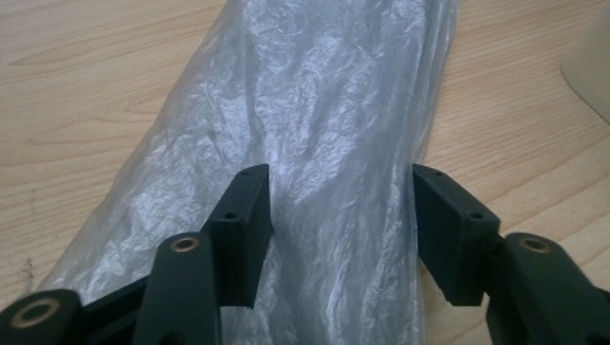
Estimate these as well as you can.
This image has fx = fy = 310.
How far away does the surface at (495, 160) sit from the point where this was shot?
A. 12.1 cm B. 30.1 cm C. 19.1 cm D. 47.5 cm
A. 12.1 cm

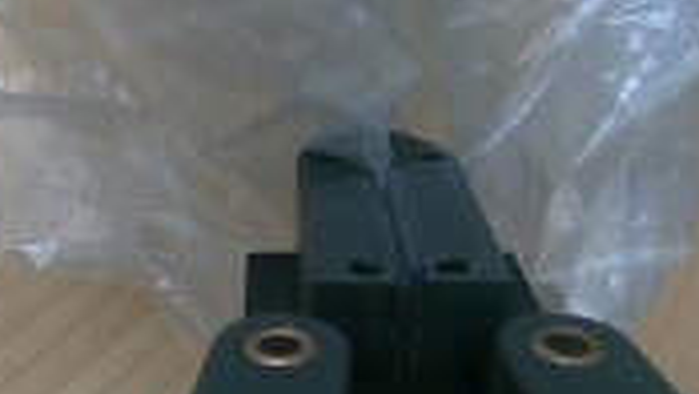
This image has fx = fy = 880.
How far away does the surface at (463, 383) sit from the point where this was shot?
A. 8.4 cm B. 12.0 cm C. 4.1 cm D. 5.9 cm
A. 8.4 cm

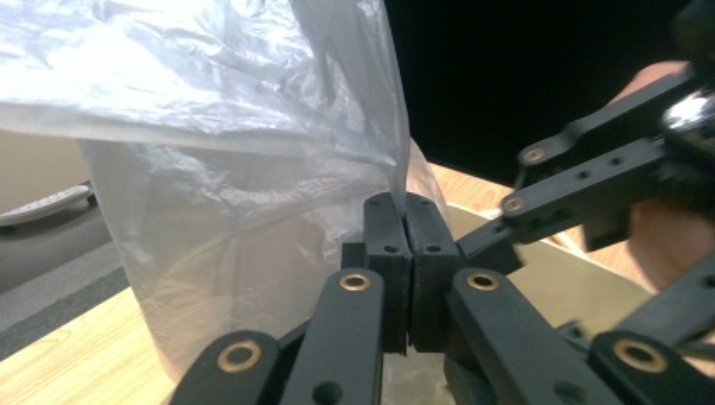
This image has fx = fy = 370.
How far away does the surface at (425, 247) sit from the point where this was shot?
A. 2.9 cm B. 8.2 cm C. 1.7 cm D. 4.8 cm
B. 8.2 cm

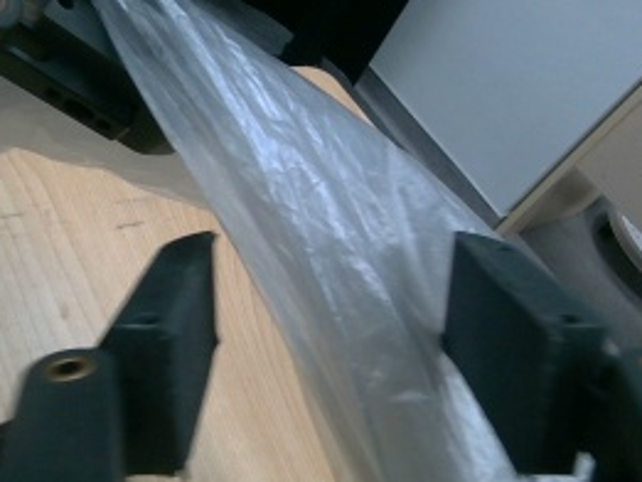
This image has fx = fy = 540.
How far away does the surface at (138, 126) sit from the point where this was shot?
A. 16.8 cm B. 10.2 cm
B. 10.2 cm

